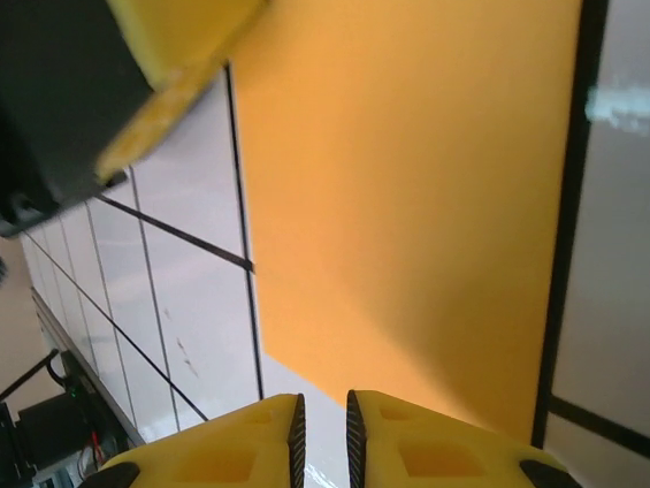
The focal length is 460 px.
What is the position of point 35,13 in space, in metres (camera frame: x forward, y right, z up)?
(0.088, -0.057, 0.046)

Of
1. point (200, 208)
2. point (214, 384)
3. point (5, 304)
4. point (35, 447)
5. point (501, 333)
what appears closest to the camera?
point (501, 333)

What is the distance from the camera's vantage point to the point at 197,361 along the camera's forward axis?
0.218m

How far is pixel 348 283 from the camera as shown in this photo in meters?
0.118

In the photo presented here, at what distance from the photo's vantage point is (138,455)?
0.214ft

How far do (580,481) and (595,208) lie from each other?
5.1cm

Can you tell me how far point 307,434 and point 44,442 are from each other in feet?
1.295

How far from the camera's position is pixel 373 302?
0.113 meters

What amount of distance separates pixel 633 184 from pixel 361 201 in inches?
2.17

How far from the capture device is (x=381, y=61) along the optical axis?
93 millimetres

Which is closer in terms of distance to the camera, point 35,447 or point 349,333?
point 349,333

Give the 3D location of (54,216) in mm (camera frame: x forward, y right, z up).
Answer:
(110, -67, 7)

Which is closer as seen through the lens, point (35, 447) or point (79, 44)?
point (79, 44)

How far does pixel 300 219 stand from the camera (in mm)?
127

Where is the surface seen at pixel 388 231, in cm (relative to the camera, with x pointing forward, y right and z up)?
(10.4, 1.4, 0.3)

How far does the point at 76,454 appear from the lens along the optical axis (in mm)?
442

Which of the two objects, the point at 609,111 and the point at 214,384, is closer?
the point at 609,111

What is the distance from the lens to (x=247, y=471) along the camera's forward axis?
0.067 m

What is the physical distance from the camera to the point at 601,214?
70 millimetres

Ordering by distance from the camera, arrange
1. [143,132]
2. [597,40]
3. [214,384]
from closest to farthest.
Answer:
1. [597,40]
2. [143,132]
3. [214,384]

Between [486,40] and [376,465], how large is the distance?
0.069m

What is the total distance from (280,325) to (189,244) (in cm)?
6.4

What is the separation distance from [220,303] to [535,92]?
0.459 ft
